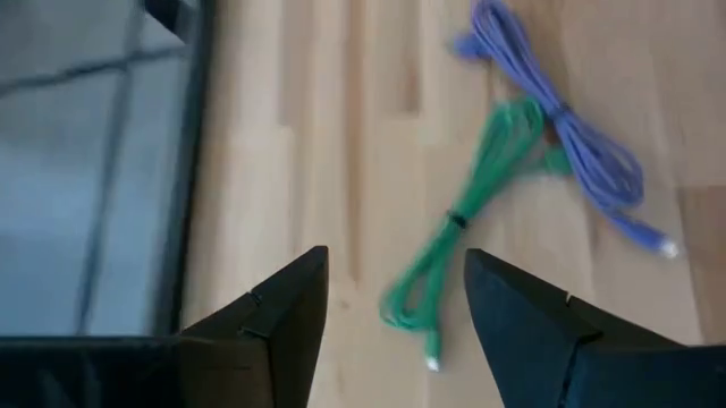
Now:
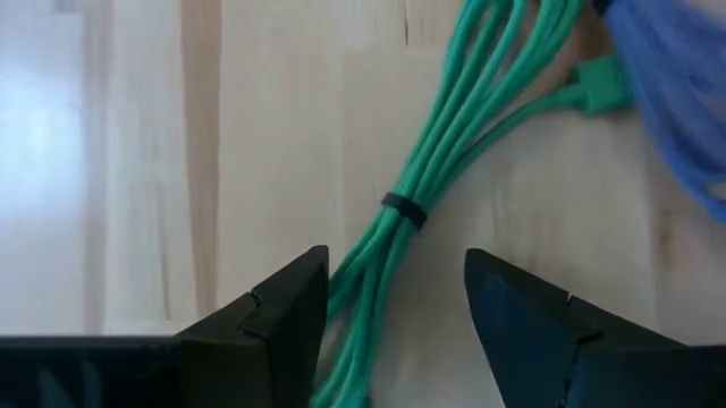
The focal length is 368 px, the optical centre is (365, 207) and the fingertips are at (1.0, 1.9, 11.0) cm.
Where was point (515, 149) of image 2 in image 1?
[515, 192]
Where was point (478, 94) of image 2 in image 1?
[494, 164]
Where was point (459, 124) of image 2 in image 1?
[483, 181]
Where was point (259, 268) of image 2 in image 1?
[383, 255]
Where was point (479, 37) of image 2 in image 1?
[493, 140]
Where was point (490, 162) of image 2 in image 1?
[501, 198]
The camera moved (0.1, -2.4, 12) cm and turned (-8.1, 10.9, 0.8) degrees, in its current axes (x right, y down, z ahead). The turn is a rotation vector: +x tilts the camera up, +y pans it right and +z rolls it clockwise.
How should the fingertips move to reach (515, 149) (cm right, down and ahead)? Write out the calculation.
Same point in image 1: (515, 192)
Lens distortion: small
With the camera's turn undone = (515, 192) rotated by (8.1, -10.9, -0.8) degrees = (439, 140)
Disparity in x = 439 - 515 = -76 px
Pixels from centre = 439 - 365 = 74 px
Depth = (focal length * move right - pixels from centre * move ahead) / disparity = (368 * 0.1 - 74 * 12) / (-76) = (36.8 - 888) / (-76) = -851.2 / (-76) = 11.2 cm
Right of the camera = (x - centre x) * depth / focal length = (515 - 365) * 11.2 / 368 = 4.6 cm
Down from the camera = (y - centre y) * depth / focal length = (149 - 207) * 11.2 / 368 = -1.8 cm
From the fingertips = (right, down, depth) - fingertips = (4.6, -1.8, 11.2) - (1.0, 1.9, 11.0) = (3.6, -3.7, 0.2) cm
Would closing now pinch that exact spot? no
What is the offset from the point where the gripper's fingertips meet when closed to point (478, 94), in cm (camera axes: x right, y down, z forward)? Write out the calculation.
Same point in image 1: (494, 164)
Lens distortion: small
With the camera's turn undone = (494, 164) rotated by (8.1, -10.9, -0.8) degrees = (421, 112)
Disparity in x = 421 - 478 = -57 px
Pixels from centre = 421 - 365 = 56 px
Depth = (focal length * move right - pixels from centre * move ahead) / disparity = (368 * 0.1 - 56 * 12) / (-57) = (36.8 - 672) / (-57) = -635.2 / (-57) = 11.1 cm
Right of the camera = (x - centre x) * depth / focal length = (478 - 365) * 11.1 / 368 = 3.4 cm
Down from the camera = (y - centre y) * depth / focal length = (94 - 207) * 11.1 / 368 = -3.4 cm
From the fingertips = (right, down, depth) - fingertips = (3.4, -3.4, 11.1) - (1.0, 1.9, 11.0) = (2.4, -5.3, 0.1) cm
Would closing now pinch that exact spot? no
